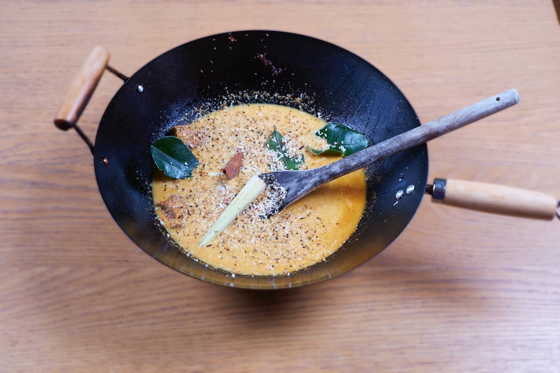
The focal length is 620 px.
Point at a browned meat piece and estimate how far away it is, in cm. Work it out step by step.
Pixel: (190, 135)
Endpoints: (172, 129), (207, 141)
Apparent span = √((207 - 172)² + (141 - 129)²) = 37 px
True span ≈ 4.0 cm
Distance from the camera = focal length × true span / apparent span = 620 × 4.0 / 37 = 67.0 cm
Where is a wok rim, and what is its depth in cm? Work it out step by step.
Pixel: (273, 281)
Endpoints: (96, 133), (413, 214)
Apparent span = √((413 - 96)² + (214 - 133)²) = 327 px
True span ≈ 29.6 cm
Distance from the camera = focal length × true span / apparent span = 620 × 29.6 / 327 = 56.1 cm
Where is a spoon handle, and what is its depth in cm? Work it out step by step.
Pixel: (419, 135)
Endpoints: (320, 180), (518, 94)
Apparent span = √((518 - 320)² + (180 - 94)²) = 216 px
True span ≈ 21.0 cm
Distance from the camera = focal length × true span / apparent span = 620 × 21.0 / 216 = 60.3 cm
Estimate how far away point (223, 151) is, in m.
0.700
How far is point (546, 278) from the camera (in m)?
0.667
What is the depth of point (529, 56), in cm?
79.4
